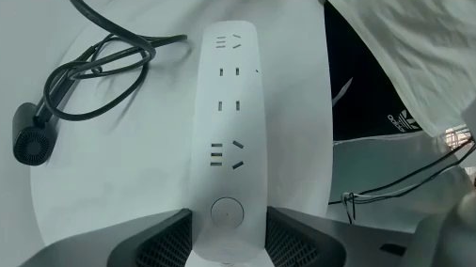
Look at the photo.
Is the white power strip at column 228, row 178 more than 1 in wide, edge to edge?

yes

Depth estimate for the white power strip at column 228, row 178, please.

9.4 cm

